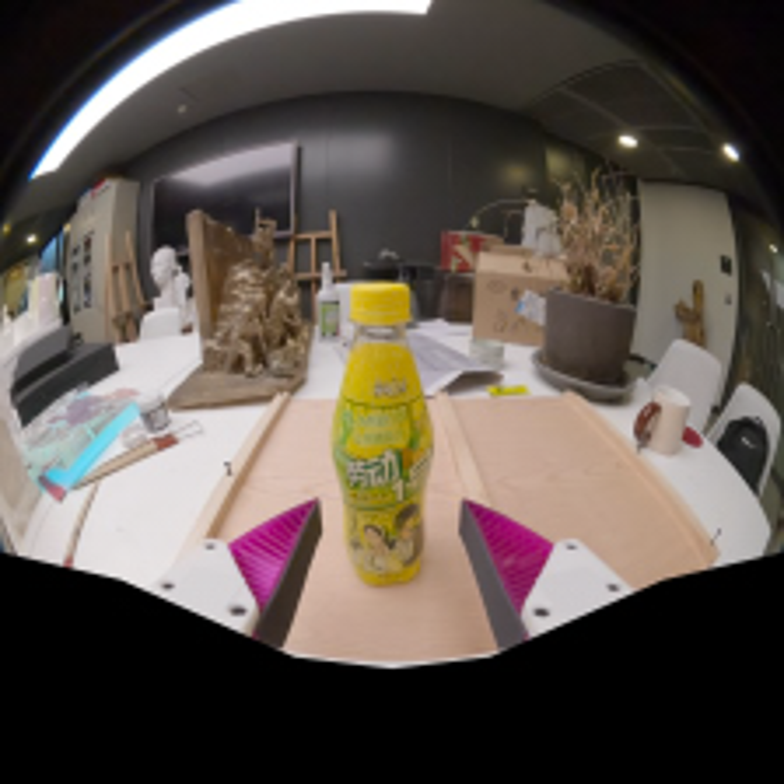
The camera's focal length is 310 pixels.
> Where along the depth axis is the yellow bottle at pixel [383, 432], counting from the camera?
6.2 in
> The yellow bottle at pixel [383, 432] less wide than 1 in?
No
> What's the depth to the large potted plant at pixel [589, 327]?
19.6 in
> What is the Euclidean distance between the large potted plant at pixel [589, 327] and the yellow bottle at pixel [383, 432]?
21.2 in
